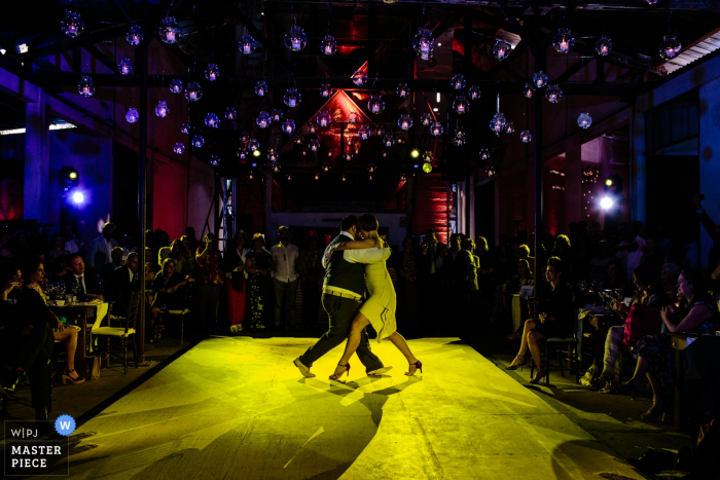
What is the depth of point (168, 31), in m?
5.754
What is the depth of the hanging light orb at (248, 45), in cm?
627.3
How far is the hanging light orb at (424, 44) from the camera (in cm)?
638.7
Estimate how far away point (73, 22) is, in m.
5.688
